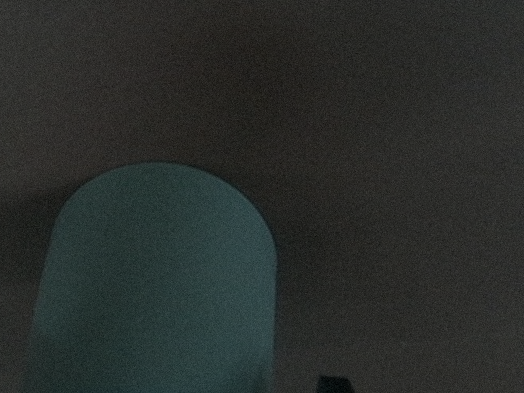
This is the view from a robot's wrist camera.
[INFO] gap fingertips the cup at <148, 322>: 4 cm.
